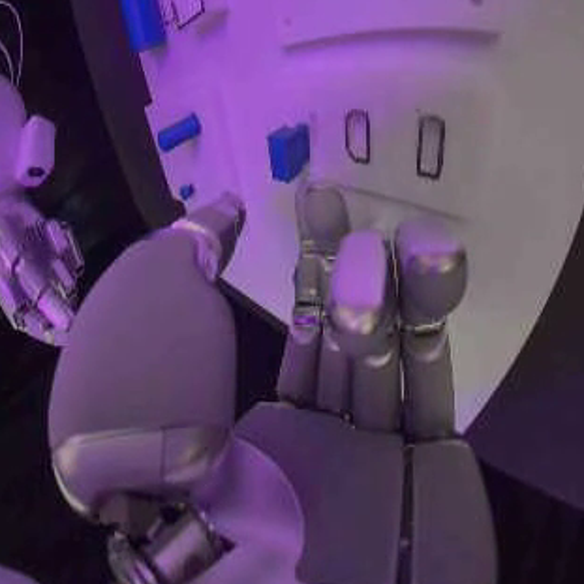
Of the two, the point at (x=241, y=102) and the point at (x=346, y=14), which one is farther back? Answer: The point at (x=241, y=102).
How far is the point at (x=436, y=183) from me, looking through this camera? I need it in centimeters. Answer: 10.5 cm.
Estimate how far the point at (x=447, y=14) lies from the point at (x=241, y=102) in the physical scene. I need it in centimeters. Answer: 13.5 cm.
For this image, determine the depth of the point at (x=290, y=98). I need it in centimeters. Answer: 13.1 cm.
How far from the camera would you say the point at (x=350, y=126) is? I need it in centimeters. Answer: 11.8 cm.
